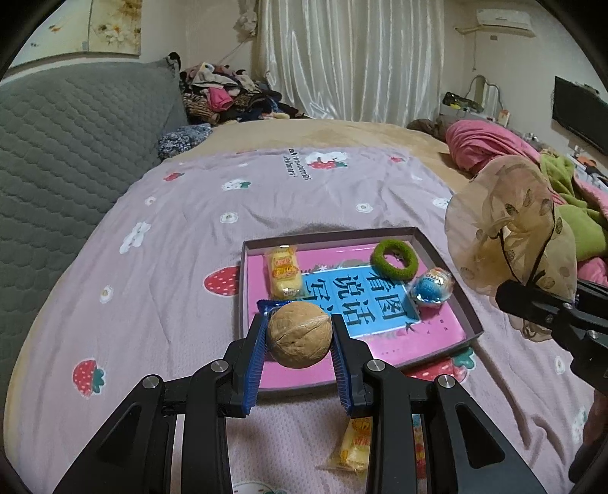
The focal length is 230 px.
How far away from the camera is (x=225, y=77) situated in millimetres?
1309

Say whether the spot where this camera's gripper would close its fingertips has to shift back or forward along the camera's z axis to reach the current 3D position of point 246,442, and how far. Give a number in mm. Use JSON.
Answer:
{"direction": "forward", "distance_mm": 46}

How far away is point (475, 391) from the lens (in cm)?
19.4

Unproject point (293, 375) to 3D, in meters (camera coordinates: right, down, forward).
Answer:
(-0.007, 0.126, 0.238)

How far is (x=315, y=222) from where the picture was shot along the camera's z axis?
1.382 ft

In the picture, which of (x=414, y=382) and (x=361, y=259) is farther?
(x=361, y=259)

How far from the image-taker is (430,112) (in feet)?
7.257

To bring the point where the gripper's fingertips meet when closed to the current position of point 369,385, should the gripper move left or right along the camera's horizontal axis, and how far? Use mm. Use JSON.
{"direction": "right", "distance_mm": 25}

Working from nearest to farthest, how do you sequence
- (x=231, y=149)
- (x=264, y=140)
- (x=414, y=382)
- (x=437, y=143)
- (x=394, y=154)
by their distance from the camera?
(x=414, y=382) → (x=394, y=154) → (x=231, y=149) → (x=264, y=140) → (x=437, y=143)

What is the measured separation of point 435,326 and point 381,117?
2693mm

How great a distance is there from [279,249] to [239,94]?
1628mm

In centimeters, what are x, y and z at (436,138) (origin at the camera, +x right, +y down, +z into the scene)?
(92.2, -82.9, 123.7)

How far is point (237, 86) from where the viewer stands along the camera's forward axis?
1351mm

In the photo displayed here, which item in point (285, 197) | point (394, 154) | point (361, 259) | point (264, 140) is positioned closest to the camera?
point (361, 259)

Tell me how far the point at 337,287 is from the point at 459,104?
10.384 feet

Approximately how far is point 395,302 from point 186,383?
294 mm

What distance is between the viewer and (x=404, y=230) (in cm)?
38.6

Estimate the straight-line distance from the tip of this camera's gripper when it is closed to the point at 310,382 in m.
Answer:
0.141

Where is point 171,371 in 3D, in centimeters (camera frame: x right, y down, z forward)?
(-15.2, 13.1, 22.5)

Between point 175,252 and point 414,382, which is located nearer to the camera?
point 414,382

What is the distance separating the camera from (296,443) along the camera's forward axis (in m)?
0.181

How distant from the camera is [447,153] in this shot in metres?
0.924

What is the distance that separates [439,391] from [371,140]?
1081 mm

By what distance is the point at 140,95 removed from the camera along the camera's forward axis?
26.52 inches

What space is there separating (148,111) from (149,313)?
3.392ft

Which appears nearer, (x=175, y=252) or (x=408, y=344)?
(x=408, y=344)

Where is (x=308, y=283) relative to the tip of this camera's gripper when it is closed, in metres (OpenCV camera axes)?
(0.012, -0.002, 0.203)
